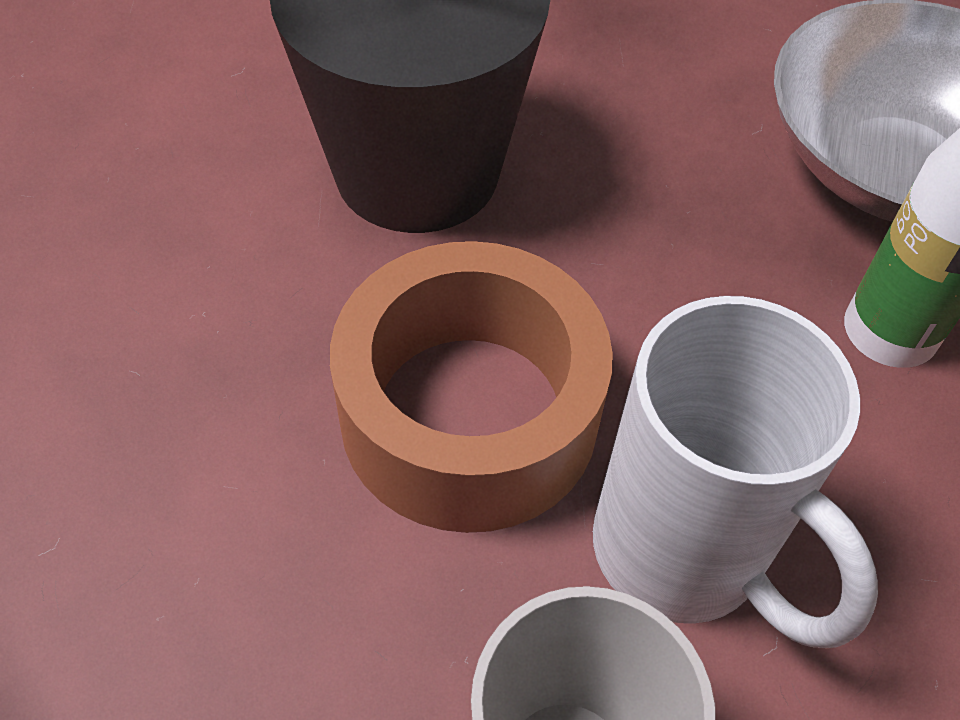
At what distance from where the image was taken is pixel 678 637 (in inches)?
11.71

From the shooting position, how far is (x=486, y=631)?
0.38 m

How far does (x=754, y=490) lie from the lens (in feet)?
0.96

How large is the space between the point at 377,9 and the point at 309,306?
5.13 inches

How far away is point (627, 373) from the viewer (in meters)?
0.45

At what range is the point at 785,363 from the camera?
0.34 metres

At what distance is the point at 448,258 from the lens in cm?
41.6

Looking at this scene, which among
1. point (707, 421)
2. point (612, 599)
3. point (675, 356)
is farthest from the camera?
point (707, 421)

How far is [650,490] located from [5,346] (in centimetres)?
29.0

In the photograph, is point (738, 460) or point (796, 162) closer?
point (738, 460)

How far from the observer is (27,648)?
371mm

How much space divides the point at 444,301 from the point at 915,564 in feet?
0.69

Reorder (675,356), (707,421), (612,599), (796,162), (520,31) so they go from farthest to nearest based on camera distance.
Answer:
1. (796,162)
2. (520,31)
3. (707,421)
4. (675,356)
5. (612,599)

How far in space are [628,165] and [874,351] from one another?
15.1 cm

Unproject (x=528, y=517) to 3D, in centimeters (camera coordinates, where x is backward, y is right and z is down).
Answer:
(-40.2, 1.9, 6.1)

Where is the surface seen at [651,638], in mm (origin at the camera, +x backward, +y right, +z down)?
(-307, 51, 83)

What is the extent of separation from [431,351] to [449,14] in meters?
0.14

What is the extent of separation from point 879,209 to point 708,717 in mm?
267

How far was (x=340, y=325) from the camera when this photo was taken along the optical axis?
0.40 m

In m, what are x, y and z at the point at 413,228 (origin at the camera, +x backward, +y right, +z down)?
(-0.483, -0.031, -0.062)

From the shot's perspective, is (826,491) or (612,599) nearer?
(612,599)

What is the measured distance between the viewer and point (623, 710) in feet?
1.13
